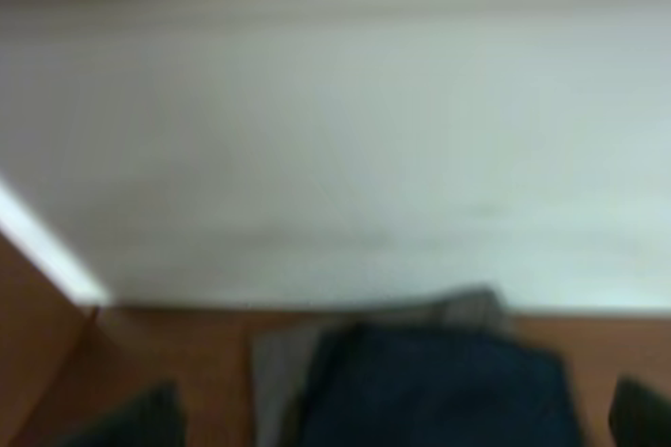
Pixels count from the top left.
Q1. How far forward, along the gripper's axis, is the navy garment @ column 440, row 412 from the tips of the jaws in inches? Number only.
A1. 9.6

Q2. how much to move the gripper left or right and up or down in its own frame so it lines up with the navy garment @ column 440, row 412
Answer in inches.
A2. right 1.6 and down 10.3

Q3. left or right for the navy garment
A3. right

